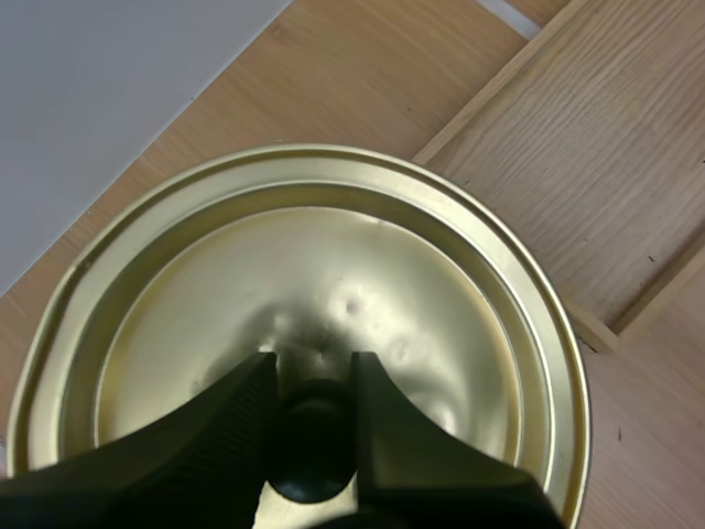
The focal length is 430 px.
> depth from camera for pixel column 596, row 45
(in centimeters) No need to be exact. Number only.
27
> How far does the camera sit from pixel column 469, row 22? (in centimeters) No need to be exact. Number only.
29
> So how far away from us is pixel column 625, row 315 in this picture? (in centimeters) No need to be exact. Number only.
25
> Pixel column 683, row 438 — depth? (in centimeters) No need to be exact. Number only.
25
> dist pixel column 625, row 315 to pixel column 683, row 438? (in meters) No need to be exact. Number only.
0.08
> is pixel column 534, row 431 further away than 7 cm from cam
yes
